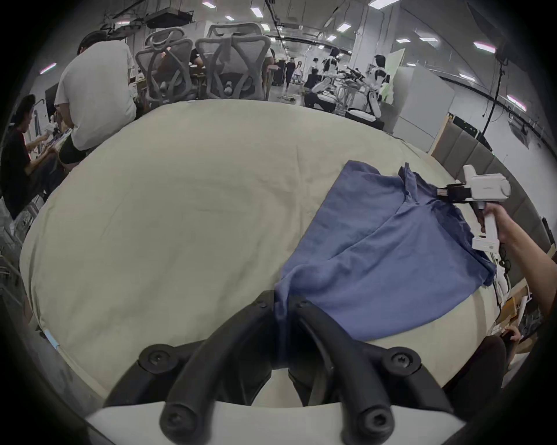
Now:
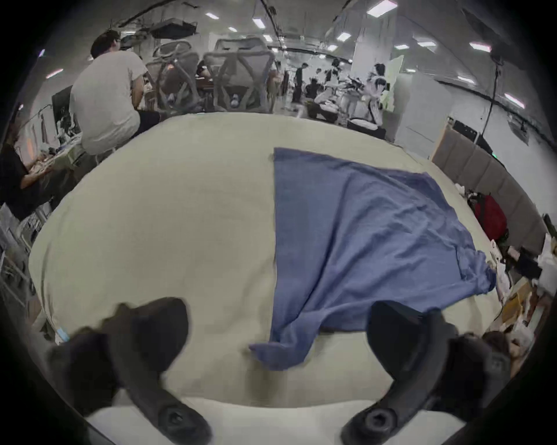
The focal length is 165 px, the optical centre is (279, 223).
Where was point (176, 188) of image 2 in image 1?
[157, 177]
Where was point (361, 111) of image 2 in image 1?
[359, 102]
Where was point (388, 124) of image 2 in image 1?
[387, 116]
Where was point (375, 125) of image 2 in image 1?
[373, 117]
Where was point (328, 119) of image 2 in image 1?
[325, 109]
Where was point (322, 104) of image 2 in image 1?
[320, 94]
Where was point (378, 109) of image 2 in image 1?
[376, 100]
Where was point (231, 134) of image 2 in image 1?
[222, 120]
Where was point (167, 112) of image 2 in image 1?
[159, 101]
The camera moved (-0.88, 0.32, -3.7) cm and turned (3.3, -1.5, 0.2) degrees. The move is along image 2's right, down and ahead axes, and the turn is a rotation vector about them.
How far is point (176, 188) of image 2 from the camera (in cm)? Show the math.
Same point in image 1: (157, 177)
Lens distortion: too large to triangulate
Estimated depth: about 29.5 cm
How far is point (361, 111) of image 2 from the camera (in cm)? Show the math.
Same point in image 1: (359, 102)
Lens distortion: too large to triangulate
Estimated depth: about 272.6 cm
